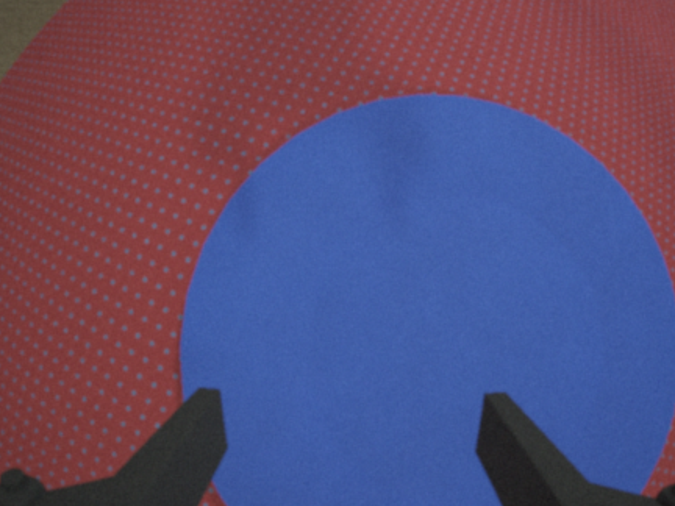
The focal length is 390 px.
For the log: distance between the plate at <407, 338> and point <316, 278>? Use a full sentence. The vector from the plate at <407, 338> to point <316, 278> has a length of 4.8 cm.
Point <552, 42> and point <16, 291>: distance? Use a full sentence. The straight-line distance between point <552, 42> and point <16, 291> is 39.0 cm.
Assess if point <489, 92> is at a larger distance from the camera than the plate at <407, 338>. Yes
From the camera, how far is point <669, 11>? Use a full sentence. The distance between the lens and point <669, 11> is 26.7 cm.
What is the distance between the camera and point <8, 89>? Use a full sentence. The camera's distance to point <8, 89> comes out to 21.8 cm.
Tell me which of point <16, 291> and point <552, 42> sits nearer to the lens. Use a full sentence. Comparing point <16, 291> with point <552, 42>, the nearer to the camera is point <16, 291>.
please estimate depth for point <24, 395>
Use a full sentence. In this image, the depth of point <24, 395> is roughly 15.9 cm.
Quick one: depth of point <316, 278>? Use a full sentence. Point <316, 278> is at a depth of 17.3 cm.
